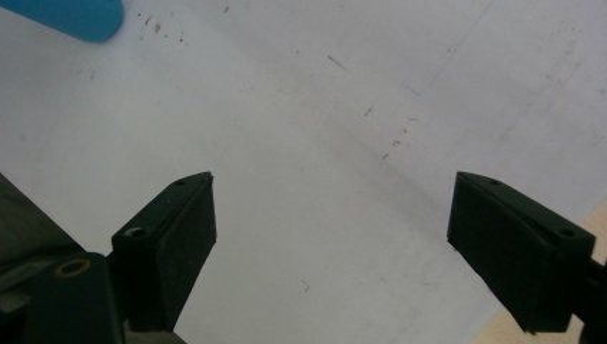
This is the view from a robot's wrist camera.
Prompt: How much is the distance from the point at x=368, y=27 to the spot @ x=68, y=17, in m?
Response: 0.198 metres

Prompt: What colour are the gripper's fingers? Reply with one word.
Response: Black

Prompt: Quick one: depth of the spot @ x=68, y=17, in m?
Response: 0.203 metres

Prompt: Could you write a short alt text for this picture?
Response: An open black gripper above a scuffed white surface, with part of a blue object at the top left.

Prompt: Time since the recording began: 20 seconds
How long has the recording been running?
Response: 20 seconds

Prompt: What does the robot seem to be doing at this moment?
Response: Hovering with its gripper open

